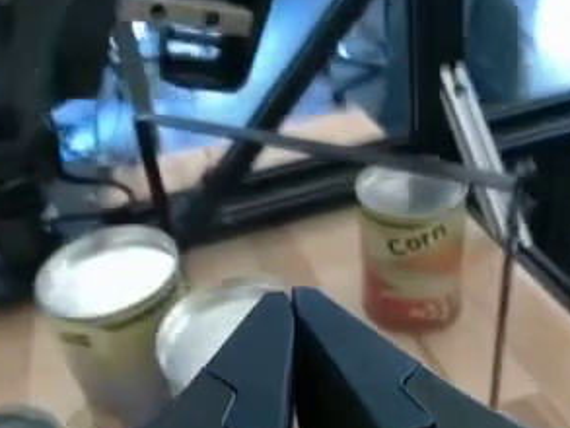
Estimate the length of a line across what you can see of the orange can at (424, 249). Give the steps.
Physical size ~ 5.6 cm
Opposite edges: (362, 249), (462, 249)
Size in the image = 462 - 362 = 100 px
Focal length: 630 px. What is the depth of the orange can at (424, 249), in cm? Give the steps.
Distance = focal length * physical size / size in the image = 630 * 5.6 / 100 = 35.3 cm
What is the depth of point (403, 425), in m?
0.062
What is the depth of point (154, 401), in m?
0.295
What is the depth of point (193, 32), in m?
0.238
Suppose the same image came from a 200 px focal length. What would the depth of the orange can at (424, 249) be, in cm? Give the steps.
Distance = focal length * physical size / size in the image = 200 * 5.6 / 100 = 11.2 cm
